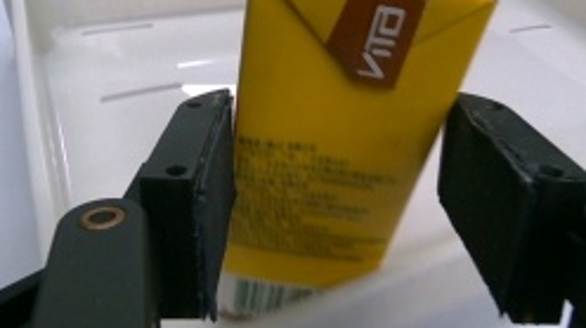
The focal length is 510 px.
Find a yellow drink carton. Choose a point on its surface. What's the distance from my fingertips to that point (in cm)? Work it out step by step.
Where the fingertips would meet: pixel (334, 134), depth ~ 11.2 cm
Yellow drink carton: pixel (350, 79), depth ~ 9.1 cm
Forward = object depth - fingertip depth = 9.1 - 11.2 = -2.1 cm
Right of the fingertips ~ 0.1 cm
Down from the fingertips ~ -1.0 cm
Total distance = sqrt(forward**2 + right**2 + down**2) = sqrt((-2.1)**2 + 0.1**2 + (-1.0)**2) = 2.3 cm
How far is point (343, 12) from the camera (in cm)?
8.3
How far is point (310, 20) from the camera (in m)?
0.084
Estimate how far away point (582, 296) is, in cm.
7.2
